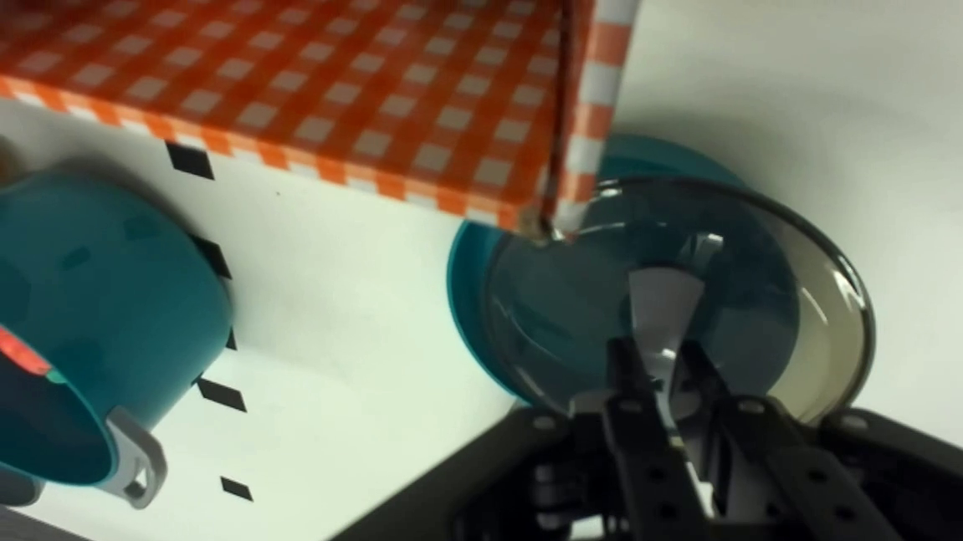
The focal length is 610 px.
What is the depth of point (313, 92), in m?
0.12
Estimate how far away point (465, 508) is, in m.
0.10
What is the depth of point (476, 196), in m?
0.11
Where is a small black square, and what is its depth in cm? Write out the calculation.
Position in the image: (198, 165)
Edges: (168, 154), (210, 166)
Span in the image = √((210 - 168)² + (166 - 154)²) = 44 px
Real span ≈ 1.8 cm
Distance from the camera = focal length · real span / span in the image = 610 · 1.8 / 44 = 25.0 cm
